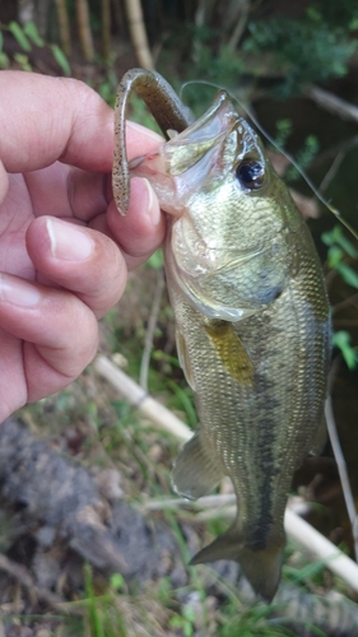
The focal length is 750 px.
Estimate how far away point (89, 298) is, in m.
0.279
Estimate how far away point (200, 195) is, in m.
0.274
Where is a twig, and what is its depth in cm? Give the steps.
Pixel: (150, 329)
Opposite edges: (142, 387), (162, 268)
Size in pixels = √((162 - 142)² + (387 - 268)²) = 121 px
True size ≈ 8.7 cm
Depth = focal length · true size / size in pixels = 750 · 8.7 / 121 = 53.9 cm
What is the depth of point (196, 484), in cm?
33.7
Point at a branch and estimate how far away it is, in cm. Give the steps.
Pixel: (142, 399)
Opposite edges: (96, 359), (187, 438)
Size in pixels = √((187 - 96)² + (438 - 359)²) = 121 px
True size ≈ 8.2 cm
Depth = focal length · true size / size in pixels = 750 · 8.2 / 121 = 50.8 cm
